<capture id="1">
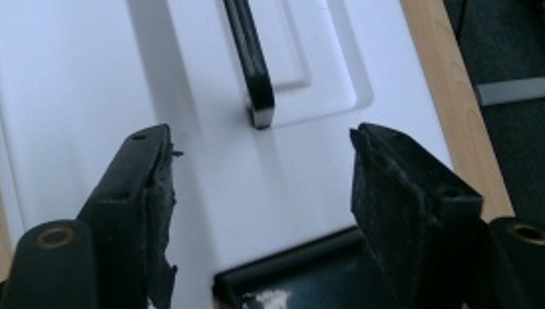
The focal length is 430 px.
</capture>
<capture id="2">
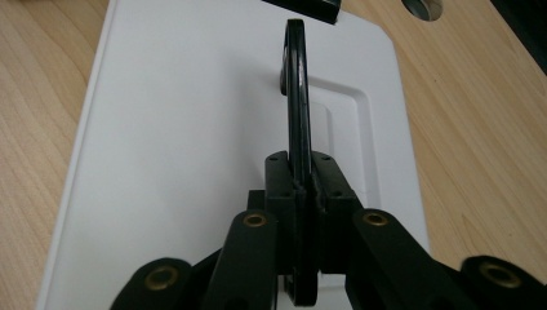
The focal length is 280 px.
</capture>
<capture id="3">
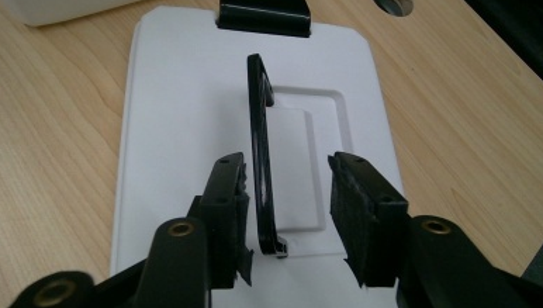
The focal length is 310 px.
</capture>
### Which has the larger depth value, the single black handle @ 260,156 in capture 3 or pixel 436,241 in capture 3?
single black handle @ 260,156 in capture 3

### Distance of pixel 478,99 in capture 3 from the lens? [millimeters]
289

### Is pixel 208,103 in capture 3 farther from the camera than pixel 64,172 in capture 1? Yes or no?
yes

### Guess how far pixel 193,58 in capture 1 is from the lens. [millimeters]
156

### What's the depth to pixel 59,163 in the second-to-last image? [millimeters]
150

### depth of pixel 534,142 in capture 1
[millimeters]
1455

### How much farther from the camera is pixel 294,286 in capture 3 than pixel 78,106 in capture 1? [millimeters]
28

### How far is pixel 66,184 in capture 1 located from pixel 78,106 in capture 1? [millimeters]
26

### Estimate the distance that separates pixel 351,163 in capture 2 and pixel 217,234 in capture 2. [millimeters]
100

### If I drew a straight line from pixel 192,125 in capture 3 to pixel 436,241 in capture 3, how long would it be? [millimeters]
145

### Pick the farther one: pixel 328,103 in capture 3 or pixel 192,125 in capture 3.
pixel 328,103 in capture 3

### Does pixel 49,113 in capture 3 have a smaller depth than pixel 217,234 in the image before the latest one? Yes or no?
no

